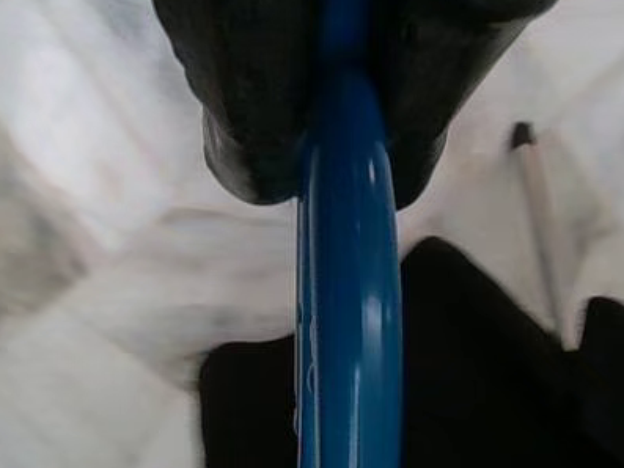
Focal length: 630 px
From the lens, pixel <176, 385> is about 0.916 m away.
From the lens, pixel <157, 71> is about 0.696 m away.
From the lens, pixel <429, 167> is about 0.086 m away.
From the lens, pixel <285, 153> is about 0.075 m away.
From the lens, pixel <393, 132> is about 0.071 m away.
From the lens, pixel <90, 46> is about 0.670 m away.
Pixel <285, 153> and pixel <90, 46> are 0.668 m apart.
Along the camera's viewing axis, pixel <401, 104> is 0.069 m out.
